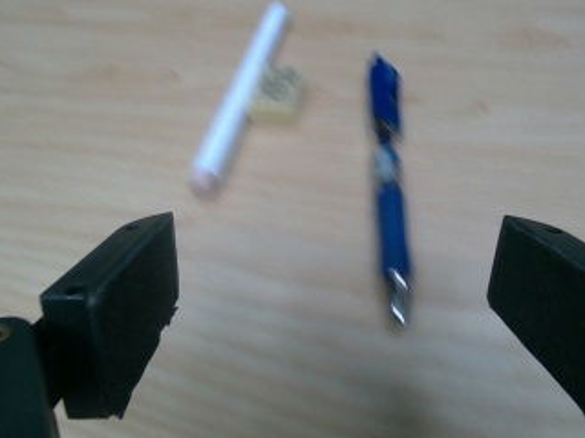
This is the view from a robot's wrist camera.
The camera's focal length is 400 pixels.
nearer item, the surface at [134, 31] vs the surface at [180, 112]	The surface at [180, 112]
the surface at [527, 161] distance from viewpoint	0.18 m
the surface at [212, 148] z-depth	0.19 m
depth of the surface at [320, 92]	0.22 m
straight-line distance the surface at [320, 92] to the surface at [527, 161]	0.11 m
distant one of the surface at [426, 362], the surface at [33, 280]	The surface at [33, 280]
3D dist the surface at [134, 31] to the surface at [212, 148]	0.14 m
